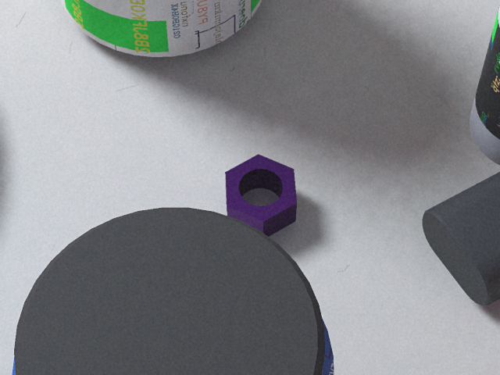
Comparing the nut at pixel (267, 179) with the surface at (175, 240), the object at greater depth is the nut at pixel (267, 179).
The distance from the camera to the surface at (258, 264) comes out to 0.327 metres.
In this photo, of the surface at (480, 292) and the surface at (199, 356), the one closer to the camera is the surface at (199, 356).
